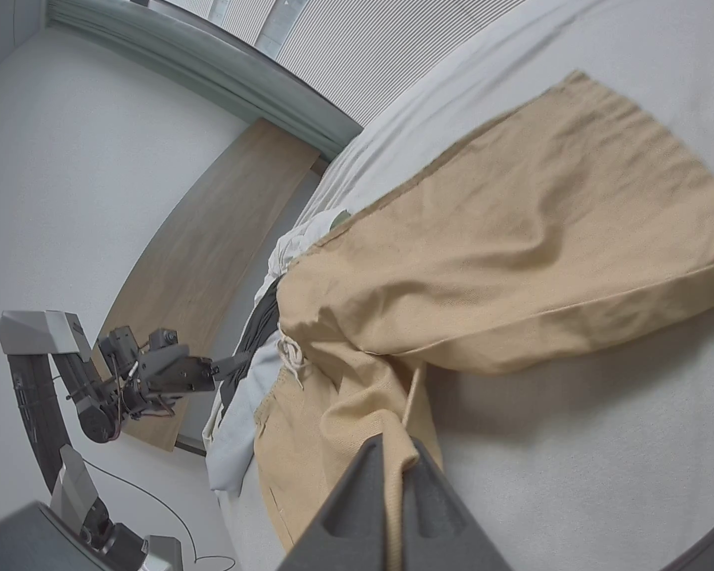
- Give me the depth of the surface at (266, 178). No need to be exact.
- 1164 mm
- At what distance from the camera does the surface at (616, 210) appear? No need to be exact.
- 89 mm
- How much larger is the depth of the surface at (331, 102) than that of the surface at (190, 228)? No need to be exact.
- 230 mm
